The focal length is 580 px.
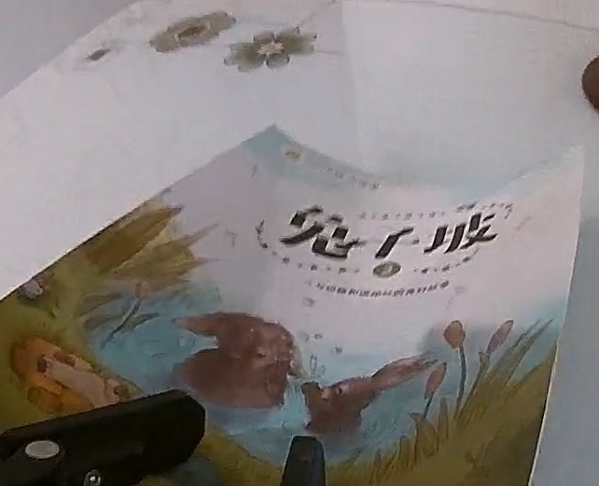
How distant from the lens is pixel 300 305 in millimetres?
204

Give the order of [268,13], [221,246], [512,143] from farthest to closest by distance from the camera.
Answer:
[268,13] > [512,143] > [221,246]

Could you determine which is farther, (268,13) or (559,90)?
(268,13)

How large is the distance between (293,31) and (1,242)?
0.30 meters

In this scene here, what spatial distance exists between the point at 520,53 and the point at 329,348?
323 mm

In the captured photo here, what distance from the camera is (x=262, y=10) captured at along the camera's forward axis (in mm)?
540

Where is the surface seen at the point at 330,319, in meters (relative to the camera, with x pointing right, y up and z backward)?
(0.011, -0.026, -0.196)

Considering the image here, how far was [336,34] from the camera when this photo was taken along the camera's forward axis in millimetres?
467

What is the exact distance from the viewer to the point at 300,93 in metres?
0.40

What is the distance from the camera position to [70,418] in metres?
0.11

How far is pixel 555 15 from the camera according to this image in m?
0.43

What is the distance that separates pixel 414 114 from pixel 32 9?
136.1cm

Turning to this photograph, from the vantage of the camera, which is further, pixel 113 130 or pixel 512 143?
pixel 113 130

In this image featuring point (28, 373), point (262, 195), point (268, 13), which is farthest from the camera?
point (268, 13)

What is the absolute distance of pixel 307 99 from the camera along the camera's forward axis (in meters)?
0.39

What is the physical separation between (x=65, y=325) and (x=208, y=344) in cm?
4.6

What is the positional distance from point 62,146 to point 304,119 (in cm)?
19.4

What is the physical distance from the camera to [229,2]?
58.3 centimetres

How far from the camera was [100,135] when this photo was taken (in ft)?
1.36

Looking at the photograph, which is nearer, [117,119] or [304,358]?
[304,358]

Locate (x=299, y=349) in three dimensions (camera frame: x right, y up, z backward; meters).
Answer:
(0.000, -0.035, -0.185)

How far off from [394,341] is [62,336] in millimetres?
100

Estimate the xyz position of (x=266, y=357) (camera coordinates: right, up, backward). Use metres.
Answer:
(-0.011, -0.036, -0.180)
